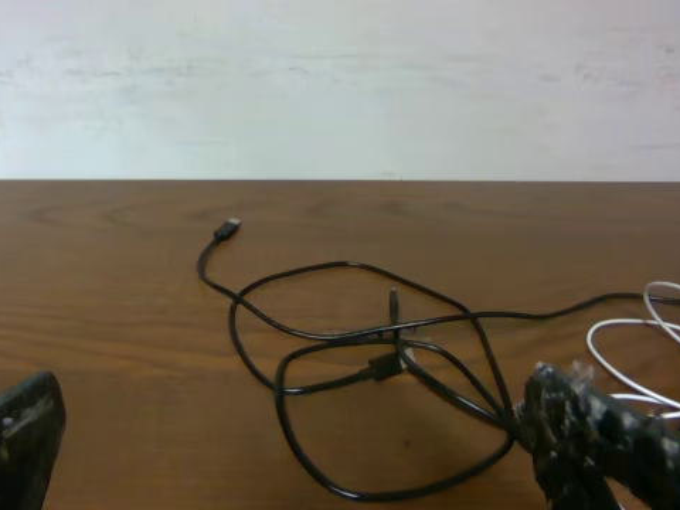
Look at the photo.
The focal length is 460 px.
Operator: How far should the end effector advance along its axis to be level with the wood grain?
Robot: 12.1 inches.
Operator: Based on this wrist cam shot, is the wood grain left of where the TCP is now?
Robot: Yes.
